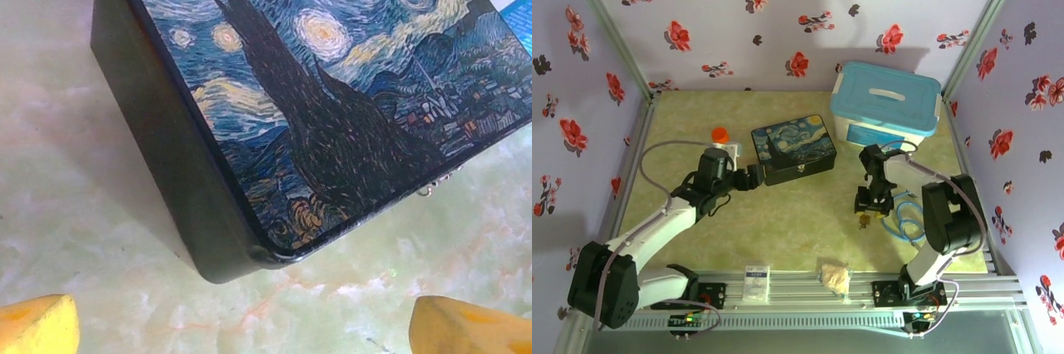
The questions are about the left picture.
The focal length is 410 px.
Q1. How far off is the painted box @ [323, 88] from whoever took this picture?
a) 195 mm
b) 118 mm
A1. a

Q2. Tool frame: the painted box @ [323, 88]'s up/down offset from the tool axis?
A2. 7 mm up.

Q3. How big is the sideways gap from the hand to the painted box @ [323, 88], and which way?
a) 37 mm to the right
b) 37 mm to the left
A3. a

